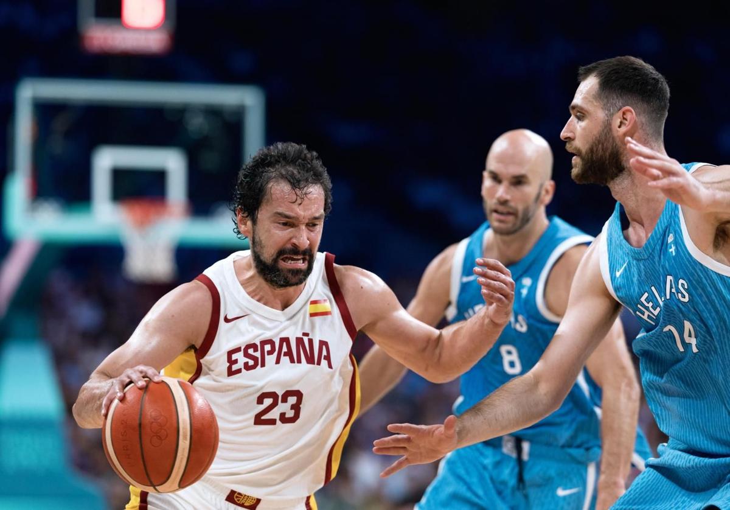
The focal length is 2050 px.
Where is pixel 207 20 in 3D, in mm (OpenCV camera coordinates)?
(-2610, -3868, 33844)

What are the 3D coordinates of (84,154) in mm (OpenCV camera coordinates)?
(-3343, -1194, 24422)

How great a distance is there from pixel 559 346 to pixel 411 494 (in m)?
17.3

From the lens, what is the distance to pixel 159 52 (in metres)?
29.4

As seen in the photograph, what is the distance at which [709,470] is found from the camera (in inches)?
274

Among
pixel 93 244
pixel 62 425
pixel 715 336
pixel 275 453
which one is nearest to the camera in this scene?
pixel 715 336

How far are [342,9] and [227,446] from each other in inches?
1061

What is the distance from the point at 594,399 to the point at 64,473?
1584 cm

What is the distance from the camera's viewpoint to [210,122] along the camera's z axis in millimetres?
25969

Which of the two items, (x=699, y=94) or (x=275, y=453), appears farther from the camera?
(x=699, y=94)

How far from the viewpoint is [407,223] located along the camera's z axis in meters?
33.8

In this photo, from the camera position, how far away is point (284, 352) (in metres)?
8.12

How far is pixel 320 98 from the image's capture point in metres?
34.0

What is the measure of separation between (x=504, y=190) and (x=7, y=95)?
71.4ft

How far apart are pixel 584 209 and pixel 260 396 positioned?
25.2 meters

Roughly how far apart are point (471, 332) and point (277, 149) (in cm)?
113

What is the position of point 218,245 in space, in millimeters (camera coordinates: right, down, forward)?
(-1951, -126, 27297)

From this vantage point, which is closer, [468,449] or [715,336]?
[715,336]

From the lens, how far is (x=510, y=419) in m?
7.87

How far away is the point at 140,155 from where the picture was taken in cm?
2555

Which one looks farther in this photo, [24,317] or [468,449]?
[24,317]

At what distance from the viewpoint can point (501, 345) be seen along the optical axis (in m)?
10.2

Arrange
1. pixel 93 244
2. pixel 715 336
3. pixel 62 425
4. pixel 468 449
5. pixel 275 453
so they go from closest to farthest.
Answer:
pixel 715 336, pixel 275 453, pixel 468 449, pixel 62 425, pixel 93 244
